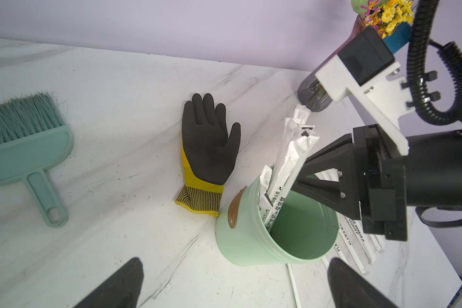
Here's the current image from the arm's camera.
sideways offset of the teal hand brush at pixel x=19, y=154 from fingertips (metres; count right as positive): -0.294
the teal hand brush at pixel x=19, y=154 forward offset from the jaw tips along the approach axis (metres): 0.167
